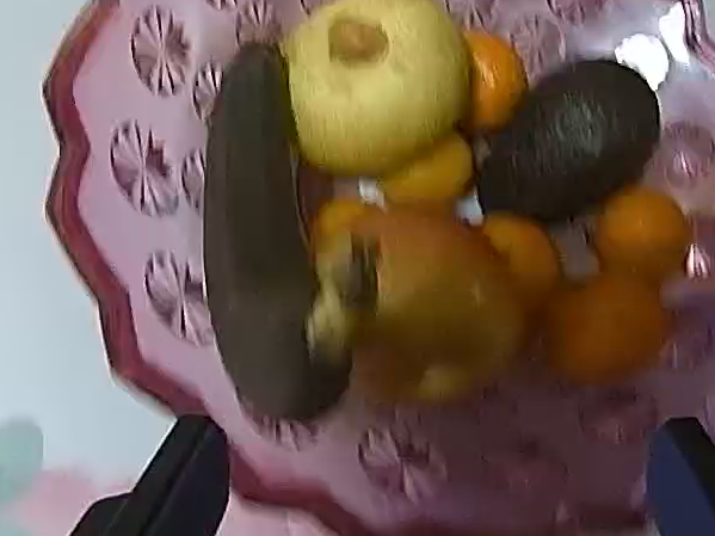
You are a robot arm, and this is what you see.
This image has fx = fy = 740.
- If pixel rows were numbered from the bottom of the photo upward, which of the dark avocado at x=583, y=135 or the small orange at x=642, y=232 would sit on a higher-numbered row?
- The dark avocado.
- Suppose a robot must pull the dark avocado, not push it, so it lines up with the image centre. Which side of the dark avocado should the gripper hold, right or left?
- Left.
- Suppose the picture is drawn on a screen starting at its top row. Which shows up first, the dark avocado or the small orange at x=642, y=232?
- The dark avocado.
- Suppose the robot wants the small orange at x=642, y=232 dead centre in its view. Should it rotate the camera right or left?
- Right.
